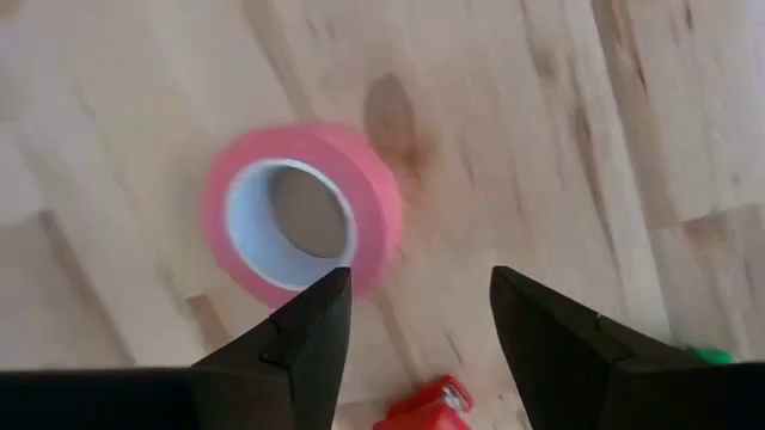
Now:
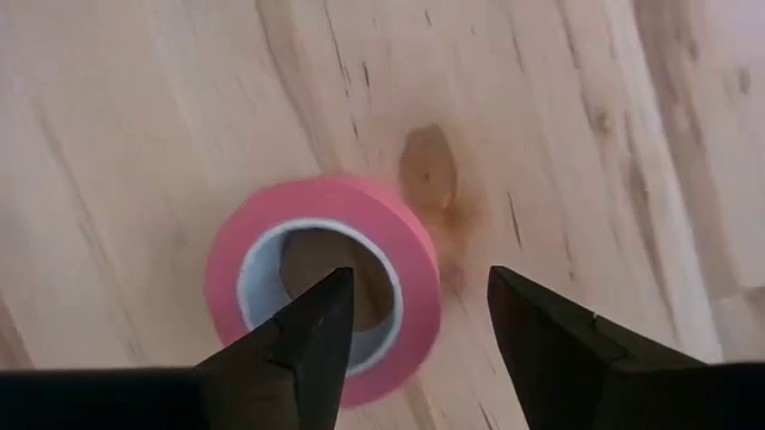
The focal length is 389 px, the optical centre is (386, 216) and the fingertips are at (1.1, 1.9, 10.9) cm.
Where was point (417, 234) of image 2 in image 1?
[371, 181]
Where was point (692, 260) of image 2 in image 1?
[633, 197]
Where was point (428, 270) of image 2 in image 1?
[378, 212]
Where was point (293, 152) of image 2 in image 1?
[272, 102]
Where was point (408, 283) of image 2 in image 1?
[361, 220]
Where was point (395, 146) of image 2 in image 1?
[358, 94]
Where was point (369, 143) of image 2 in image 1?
[336, 93]
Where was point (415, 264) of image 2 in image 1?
[367, 205]
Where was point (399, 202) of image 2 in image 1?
[363, 144]
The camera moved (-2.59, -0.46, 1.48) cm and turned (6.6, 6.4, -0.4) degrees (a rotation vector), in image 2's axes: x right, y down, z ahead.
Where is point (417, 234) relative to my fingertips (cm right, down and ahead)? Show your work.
Match in image 1: (371, 181)
Lens distortion: small
Without the rotation = (371, 181) rotated by (-6.6, -6.4, 0.4) degrees = (327, 226)
Disparity in x = 327 - 417 = -90 px
Pixels from centre = 327 - 386 = -59 px
Depth = (focal length × move right - pixels from centre × move ahead) / disparity = (389 × (-2.59) - (-59) × 1.48) / (-90) = (-1007.51 - (-87.32)) / (-90) = -920.19 / (-90) = 10.2 cm
Right of the camera = (x - centre x) × depth / focal length = (417 - 386) × 10.2 / 389 = 0.8 cm
Down from the camera = (y - centre y) × depth / focal length = (234 - 216) × 10.2 / 389 = 0.5 cm
Offset = (right, down, depth) - fingertips = (0.8, 0.5, 10.2) - (1.1, 1.9, 10.9) = (-0.3, -1.4, -0.7) cm
Would closing now pinch that exact spot? maybe
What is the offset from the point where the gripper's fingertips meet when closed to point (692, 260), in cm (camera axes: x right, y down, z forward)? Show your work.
Match in image 1: (633, 197)
Lens distortion: small
Without the rotation = (633, 197) rotated by (-6.6, -6.4, 0.4) degrees = (576, 243)
Disparity in x = 576 - 692 = -116 px
Pixels from centre = 576 - 386 = 190 px
Depth = (focal length × move right - pixels from centre × move ahead) / disparity = (389 × (-2.59) - 190 × 1.48) / (-116) = (-1007.51 - 281.2) / (-116) = -1288.71 / (-116) = 11.1 cm
Right of the camera ≈ 8.9 cm
Down from the camera ≈ 1.3 cm
Offset = (right, down, depth) - fingertips = (8.9, 1.3, 11.1) - (1.1, 1.9, 10.9) = (7.8, -0.6, 0.2) cm
Would closing now pinch that exact spot? no
